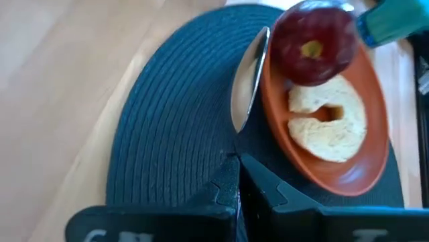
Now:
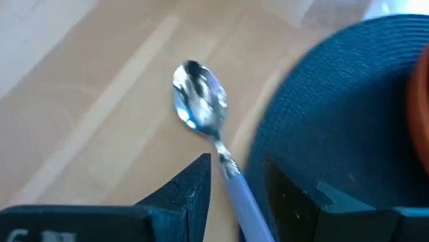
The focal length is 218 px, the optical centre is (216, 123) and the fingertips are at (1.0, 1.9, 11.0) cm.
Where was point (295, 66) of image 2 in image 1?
[161, 48]
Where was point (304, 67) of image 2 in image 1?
[170, 49]
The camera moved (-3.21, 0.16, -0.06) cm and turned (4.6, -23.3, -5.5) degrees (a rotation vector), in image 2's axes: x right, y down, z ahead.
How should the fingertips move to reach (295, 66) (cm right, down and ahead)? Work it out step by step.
Match in image 1: (161, 48)
Lens distortion: small
Without the rotation = (161, 48) rotated by (-4.6, 23.3, 5.5) degrees = (258, 68)
Parallax in x = 258 − 295 = -37 px
Pixels from centre = 258 − 216 = 42 px
Depth = (focal length × move right − pixels from centre × move ahead) / parallax = (218 × (-3.21) − 42 × (-0.06)) / (-37) = (-699.78 − (-2.52)) / (-37) = -697.26 / (-37) = 18.8 cm
Right of the camera = (x − centre x) × depth / focal length = (295 − 216) × 18.8 / 218 = 6.8 cm
Down from the camera = (y − centre y) × depth / focal length = (66 − 123) × 18.8 / 218 = -4.9 cm
From the fingertips = (right, down, depth) − fingertips = (6.8, -4.9, 18.8) − (1.0, 1.9, 11.0) = (5.8, -6.8, 7.8) cm
Would closing now pinch that exact spot? no
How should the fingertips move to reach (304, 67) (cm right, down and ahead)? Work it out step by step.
Match in image 1: (170, 49)
Lens distortion: small
Without the rotation = (170, 49) rotated by (-4.6, 23.3, 5.5) degrees = (266, 68)
Parallax in x = 266 − 304 = -38 px
Pixels from centre = 266 − 216 = 50 px
Depth = (focal length × move right − pixels from centre × move ahead) / parallax = (218 × (-3.21) − 50 × (-0.06)) / (-38) = (-699.78 − (-3)) / (-38) = -696.78 / (-38) = 18.3 cm
Right of the camera = (x − centre x) × depth / focal length = (304 − 216) × 18.3 / 218 = 7.4 cm
Down from the camera = (y − centre y) × depth / focal length = (67 − 123) × 18.3 / 218 = -4.7 cm
From the fingertips = (right, down, depth) − fingertips = (7.4, -4.7, 18.3) − (1.0, 1.9, 11.0) = (6.4, -6.6, 7.3) cm
Would closing now pinch that exact spot? no
